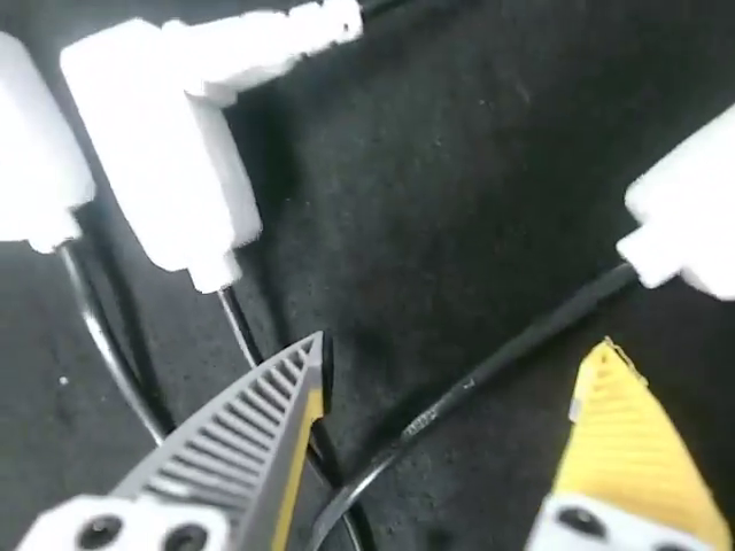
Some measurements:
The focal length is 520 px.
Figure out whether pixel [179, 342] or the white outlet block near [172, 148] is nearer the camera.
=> the white outlet block near [172, 148]
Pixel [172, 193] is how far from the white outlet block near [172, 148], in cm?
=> 1 centimeter
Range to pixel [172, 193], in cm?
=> 11 centimeters
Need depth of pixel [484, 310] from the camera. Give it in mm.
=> 125 millimeters
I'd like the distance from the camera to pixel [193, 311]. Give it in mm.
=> 139 millimeters
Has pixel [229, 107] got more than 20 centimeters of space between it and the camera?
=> nope
